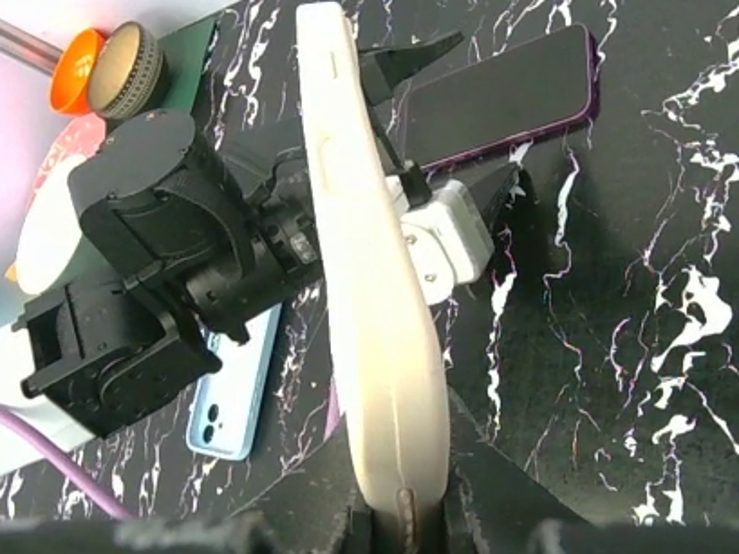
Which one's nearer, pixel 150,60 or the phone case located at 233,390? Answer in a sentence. Between pixel 150,60 and the phone case located at 233,390, the one that comes first in depth is the phone case located at 233,390.
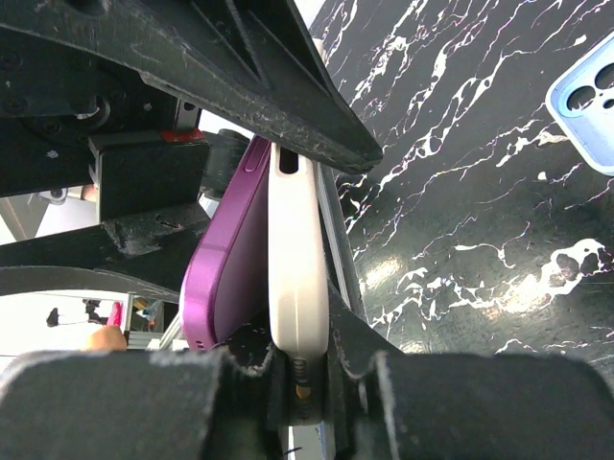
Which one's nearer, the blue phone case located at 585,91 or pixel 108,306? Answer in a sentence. Between the blue phone case located at 585,91 and pixel 108,306, the one that comes first in depth is the blue phone case located at 585,91.
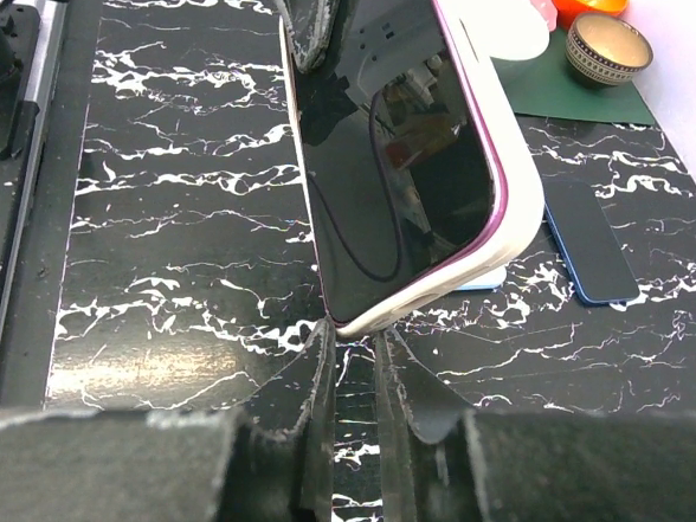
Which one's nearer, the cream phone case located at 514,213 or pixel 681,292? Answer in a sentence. Between the cream phone case located at 514,213 and pixel 681,292, the one that comes first in depth is the cream phone case located at 514,213.
